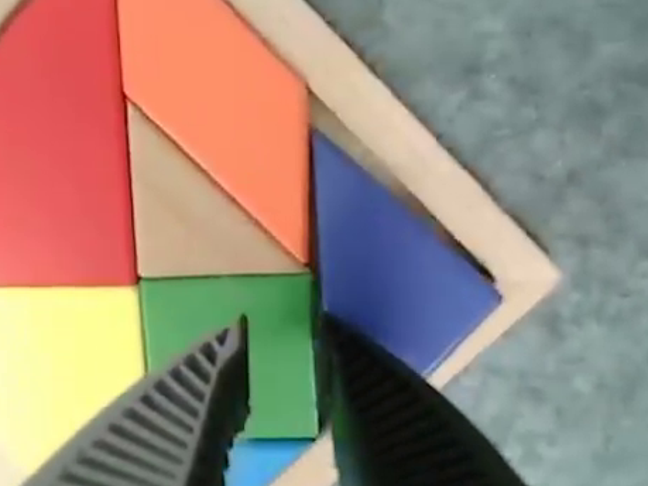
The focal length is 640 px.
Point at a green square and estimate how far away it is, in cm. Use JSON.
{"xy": [274, 366], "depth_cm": 12.5}
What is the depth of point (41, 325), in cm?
12.3
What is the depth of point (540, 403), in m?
0.129
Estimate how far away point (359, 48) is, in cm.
11.0
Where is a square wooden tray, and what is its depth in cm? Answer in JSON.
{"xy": [429, 158], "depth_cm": 11.3}
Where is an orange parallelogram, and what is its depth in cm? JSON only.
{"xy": [212, 84], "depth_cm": 10.9}
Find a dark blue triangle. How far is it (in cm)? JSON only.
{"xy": [394, 259], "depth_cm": 11.9}
